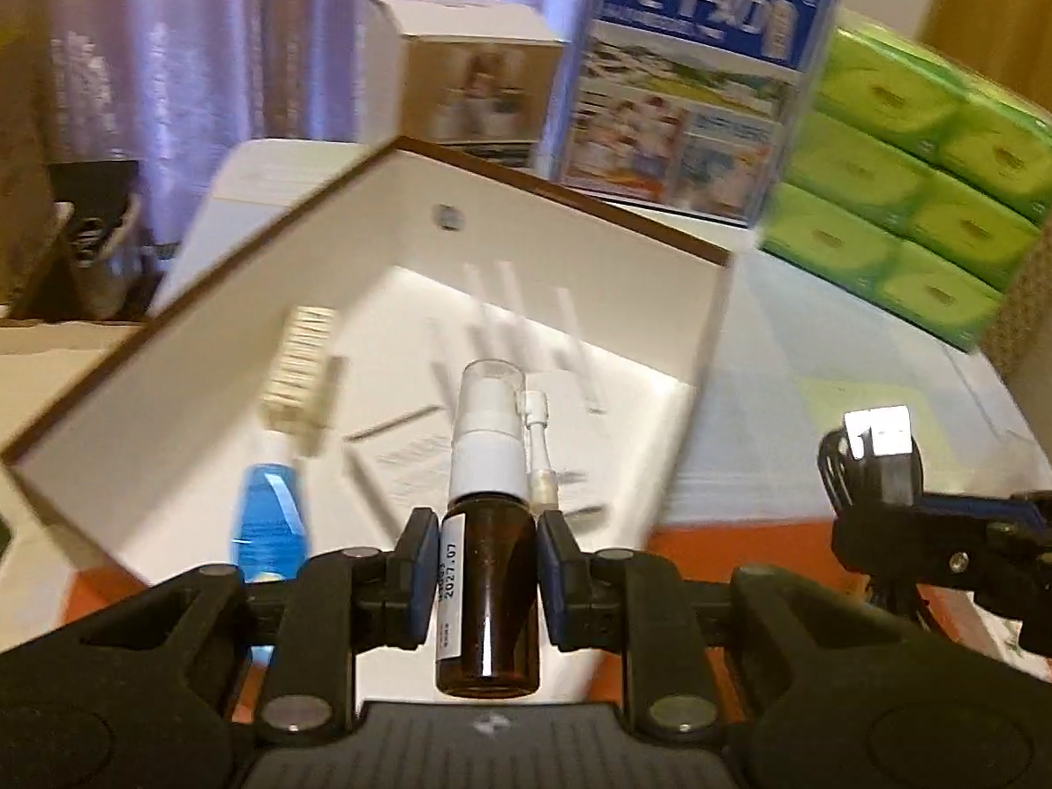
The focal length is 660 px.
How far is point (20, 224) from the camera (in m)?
0.89
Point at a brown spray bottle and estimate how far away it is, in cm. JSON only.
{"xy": [488, 582], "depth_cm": 13.0}
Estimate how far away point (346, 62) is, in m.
1.34
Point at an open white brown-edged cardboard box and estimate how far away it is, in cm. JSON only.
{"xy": [420, 299], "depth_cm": 49.7}
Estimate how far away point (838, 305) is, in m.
0.58
